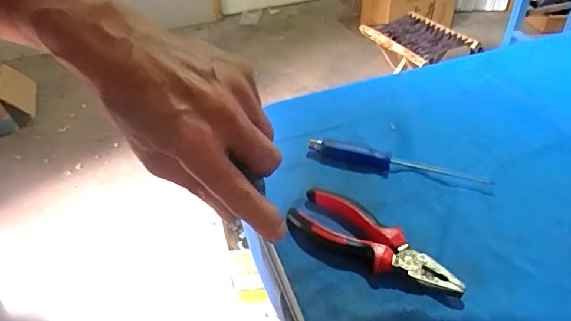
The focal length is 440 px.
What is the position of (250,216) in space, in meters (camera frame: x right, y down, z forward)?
(-0.022, 0.035, 0.278)

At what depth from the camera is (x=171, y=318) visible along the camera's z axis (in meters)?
1.105

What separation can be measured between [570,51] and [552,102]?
0.181 metres

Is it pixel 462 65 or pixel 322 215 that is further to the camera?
pixel 462 65

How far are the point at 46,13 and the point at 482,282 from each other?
378 millimetres

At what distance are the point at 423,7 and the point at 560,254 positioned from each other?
1984 mm

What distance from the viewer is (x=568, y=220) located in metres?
0.407

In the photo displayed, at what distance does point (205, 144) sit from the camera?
0.253 meters

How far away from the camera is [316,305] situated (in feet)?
1.152

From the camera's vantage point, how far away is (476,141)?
19.60 inches

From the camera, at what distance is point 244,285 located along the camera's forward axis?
39.64 inches

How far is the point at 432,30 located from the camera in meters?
1.466

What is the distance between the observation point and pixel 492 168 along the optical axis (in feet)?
1.522

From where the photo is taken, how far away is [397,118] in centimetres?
53.8

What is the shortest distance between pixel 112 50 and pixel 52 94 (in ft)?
5.626

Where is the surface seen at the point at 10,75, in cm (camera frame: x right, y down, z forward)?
(-106.4, -33.0, 170.1)

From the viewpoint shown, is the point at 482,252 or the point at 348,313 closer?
the point at 348,313

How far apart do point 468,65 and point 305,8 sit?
82.34 inches

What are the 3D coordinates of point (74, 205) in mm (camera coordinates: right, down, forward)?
(-671, 143, 1399)

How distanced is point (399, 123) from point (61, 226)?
3.970 feet

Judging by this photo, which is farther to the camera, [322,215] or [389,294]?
[322,215]

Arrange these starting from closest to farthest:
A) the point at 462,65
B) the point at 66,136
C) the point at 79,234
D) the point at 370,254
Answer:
1. the point at 370,254
2. the point at 462,65
3. the point at 79,234
4. the point at 66,136

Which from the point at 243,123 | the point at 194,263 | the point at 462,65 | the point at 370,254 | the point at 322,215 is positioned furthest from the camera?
the point at 194,263
